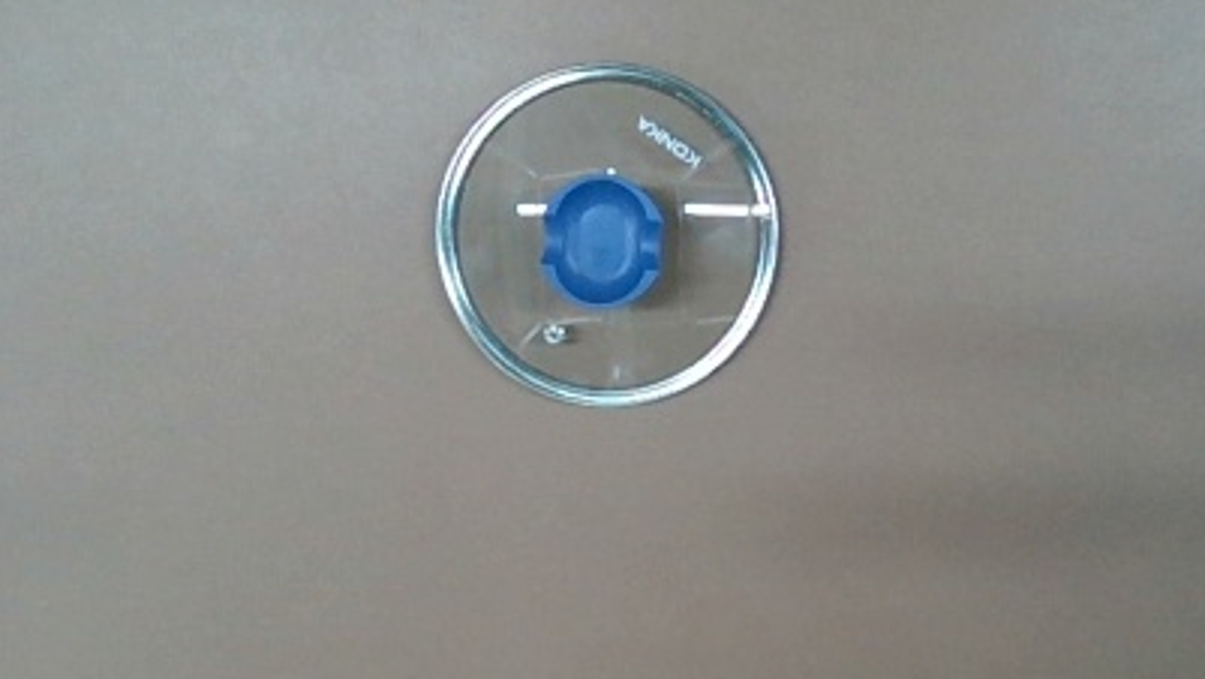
what depth is the blue knob seen at column 599, row 223 at
Give it in inches.
Answer: around 21 inches
Edge to edge, how wide is the blue knob seen at column 599, row 223 in inches?
Answer: around 2 inches
